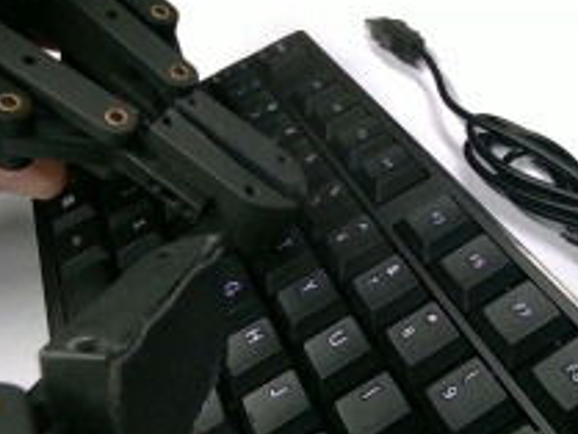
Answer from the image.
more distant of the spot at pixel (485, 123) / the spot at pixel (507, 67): the spot at pixel (507, 67)
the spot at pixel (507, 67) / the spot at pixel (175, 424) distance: 8 inches
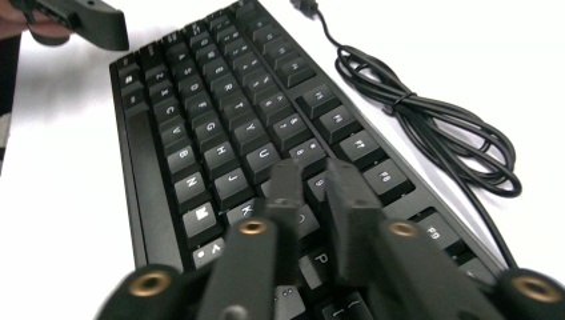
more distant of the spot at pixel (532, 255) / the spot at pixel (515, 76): the spot at pixel (515, 76)
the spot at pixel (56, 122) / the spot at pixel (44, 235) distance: 4 inches
